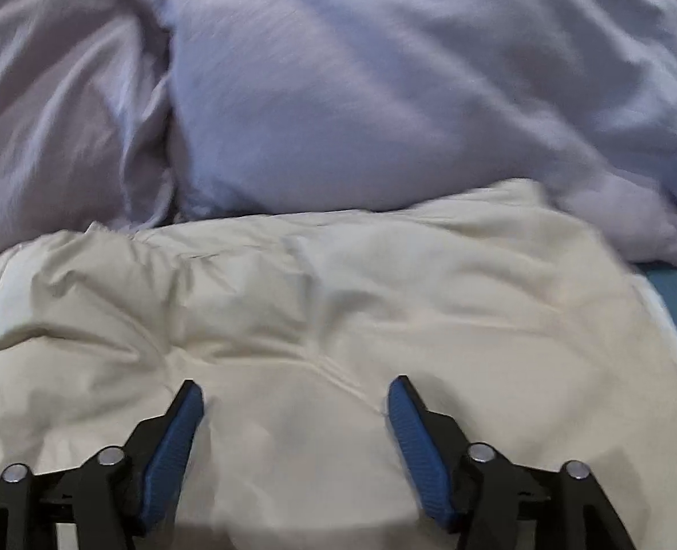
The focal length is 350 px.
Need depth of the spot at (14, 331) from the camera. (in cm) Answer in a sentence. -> The distance from the camera to the spot at (14, 331) is 9.5 cm.
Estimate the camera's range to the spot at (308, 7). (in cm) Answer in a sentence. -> The camera sees the spot at (308, 7) at a depth of 15.7 cm.
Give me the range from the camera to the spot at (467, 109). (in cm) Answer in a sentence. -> The z-distance from the camera to the spot at (467, 109) is 16.5 cm.
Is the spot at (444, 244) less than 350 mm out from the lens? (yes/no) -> yes
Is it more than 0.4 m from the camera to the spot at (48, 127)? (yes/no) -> no
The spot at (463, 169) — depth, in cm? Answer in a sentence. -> From the lens, the spot at (463, 169) is about 18.6 cm away.
